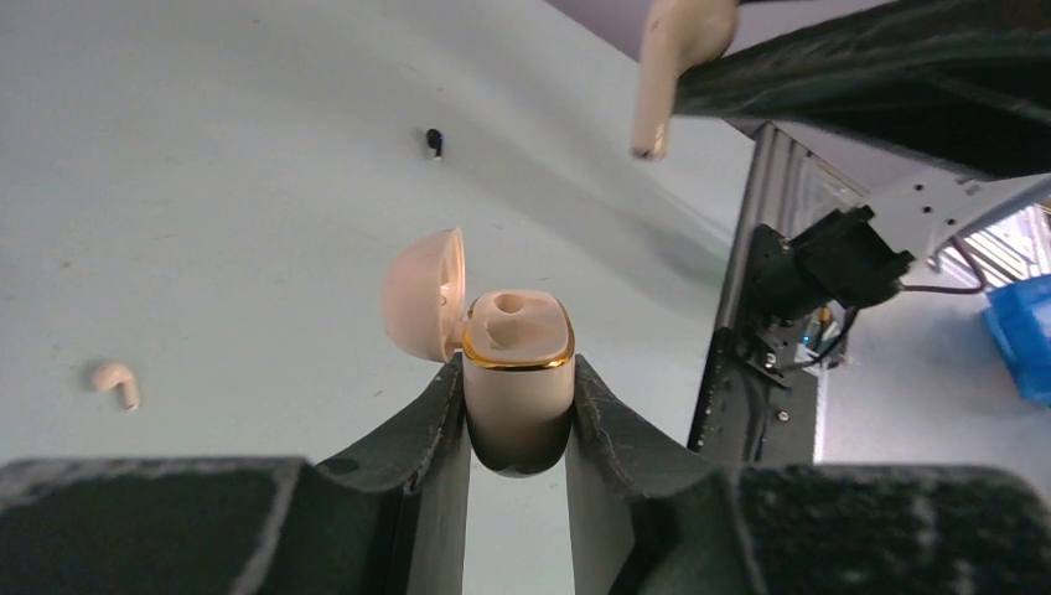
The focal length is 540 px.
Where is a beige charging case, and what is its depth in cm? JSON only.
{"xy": [518, 391], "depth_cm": 9.8}
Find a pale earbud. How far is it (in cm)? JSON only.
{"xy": [115, 382], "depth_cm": 31.5}
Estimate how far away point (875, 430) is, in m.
0.545
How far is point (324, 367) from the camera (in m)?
0.369
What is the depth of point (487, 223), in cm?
48.1
